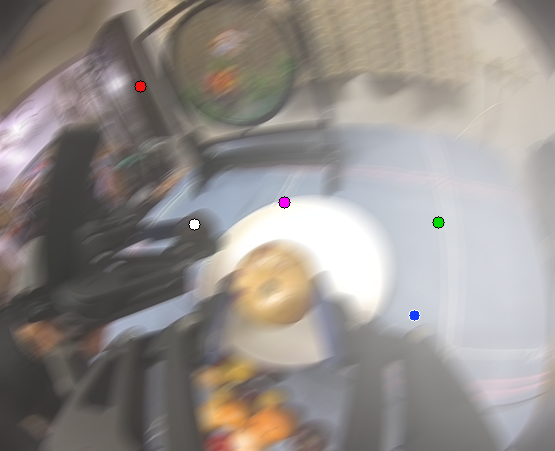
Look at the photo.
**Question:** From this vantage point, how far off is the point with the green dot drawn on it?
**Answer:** The image puts the point with the green dot drawn on it at a depth of 255 millimetres.

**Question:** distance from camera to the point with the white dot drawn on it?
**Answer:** Measured from the camera, the point with the white dot drawn on it is 184 millimetres away.

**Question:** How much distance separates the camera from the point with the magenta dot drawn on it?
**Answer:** The point with the magenta dot drawn on it sits 353 millimetres from the camera.

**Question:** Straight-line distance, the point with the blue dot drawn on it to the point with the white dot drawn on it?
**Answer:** Taking depth into account, the point with the blue dot drawn on it and the point with the white dot drawn on it are 263 millimetres apart.

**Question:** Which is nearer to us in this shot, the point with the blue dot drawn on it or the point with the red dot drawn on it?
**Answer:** Checking the point with the blue dot drawn on it against the point with the red dot drawn on it, the one with less depth is the point with the blue dot drawn on it.

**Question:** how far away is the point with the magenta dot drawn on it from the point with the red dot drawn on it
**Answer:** Going straight from the point with the red dot drawn on it to the point with the magenta dot drawn on it covers 1487 millimetres.

